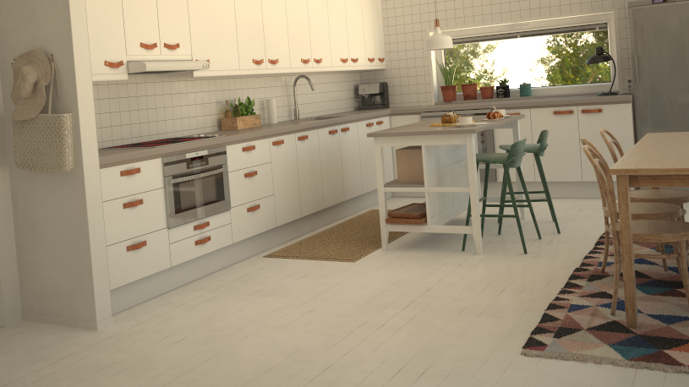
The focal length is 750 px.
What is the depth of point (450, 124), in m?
5.614
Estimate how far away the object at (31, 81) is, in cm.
415.7
